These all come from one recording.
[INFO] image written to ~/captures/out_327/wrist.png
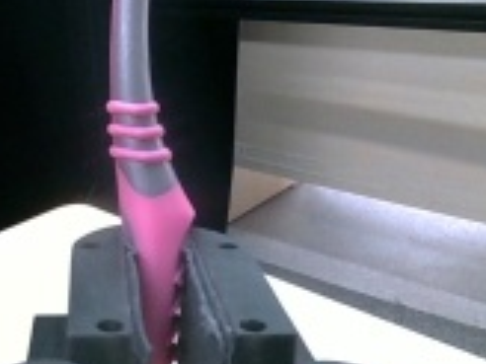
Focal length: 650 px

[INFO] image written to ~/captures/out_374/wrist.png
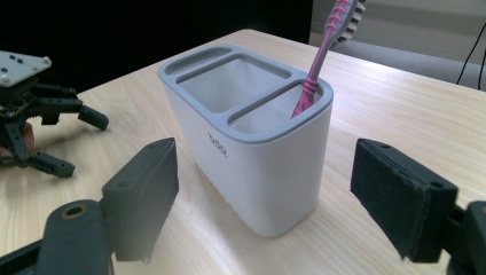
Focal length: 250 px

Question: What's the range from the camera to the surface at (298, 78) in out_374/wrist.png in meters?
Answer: 0.171 metres

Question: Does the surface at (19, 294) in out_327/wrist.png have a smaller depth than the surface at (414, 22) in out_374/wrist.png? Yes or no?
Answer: yes

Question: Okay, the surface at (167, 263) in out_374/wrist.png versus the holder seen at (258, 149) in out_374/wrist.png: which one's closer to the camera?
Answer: the holder seen at (258, 149) in out_374/wrist.png

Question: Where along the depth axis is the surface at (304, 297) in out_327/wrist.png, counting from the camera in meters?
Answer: 0.467 metres

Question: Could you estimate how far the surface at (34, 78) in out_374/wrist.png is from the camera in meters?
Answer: 0.281 metres

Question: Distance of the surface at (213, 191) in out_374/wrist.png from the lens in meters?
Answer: 0.249 metres

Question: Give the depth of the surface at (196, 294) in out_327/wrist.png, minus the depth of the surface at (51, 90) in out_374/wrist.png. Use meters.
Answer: -0.240 metres

